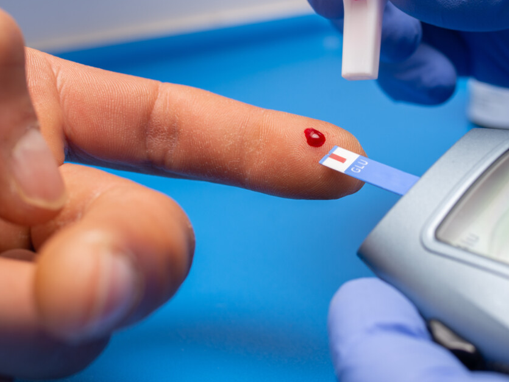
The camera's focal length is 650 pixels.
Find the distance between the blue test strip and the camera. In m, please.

Approx. 0.13 meters.

